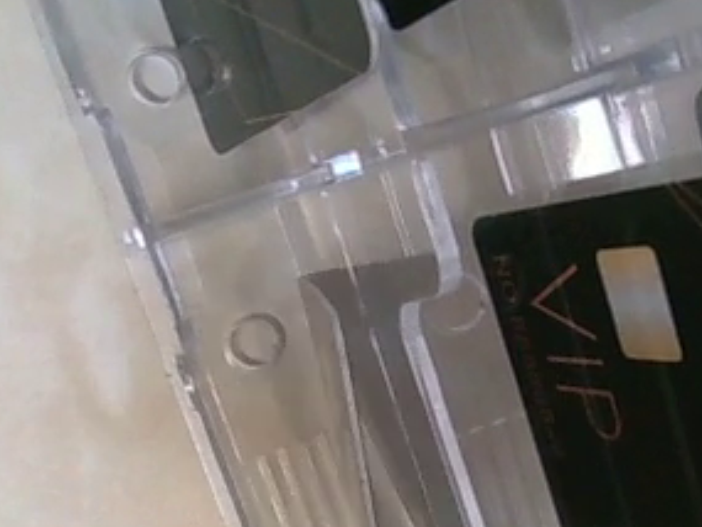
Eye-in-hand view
[INFO] depth reading for the stand at <230, 343>: 13 cm
[INFO] the card at <395, 491> depth value: 13 cm
[INFO] depth offset pixel <60, 257> relative to pixel <641, 446>: 3 cm
[INFO] pixel <230, 89> depth from viewpoint: 13 cm
[INFO] depth offset pixel <107, 309> relative to pixel <624, 520>: 3 cm
[INFO] viewer distance to pixel <417, 481>: 13 cm
[INFO] distance from camera to pixel <89, 62>: 13 cm
[INFO] measured distance the card at <395, 491> to the stand at <230, 343>: 3 cm
